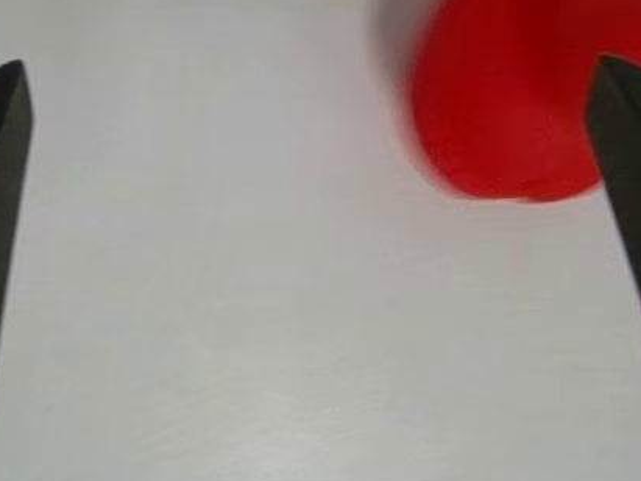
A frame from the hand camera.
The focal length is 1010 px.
What is the distance between the camera and the duck near (532, 71)? Roughly is fine.
Answer:
0.18 m
Estimate how far from the lens the surface at (532, 402) is. Roughly is fine.
Answer:
0.22 m
Give an estimate of the distance between the duck near (532, 71) and the surface at (44, 478). Roughly is fine.
Answer:
0.12 m
So how far away from us is the surface at (44, 478) in this picture? Roughly is fine.
Answer:
0.20 m
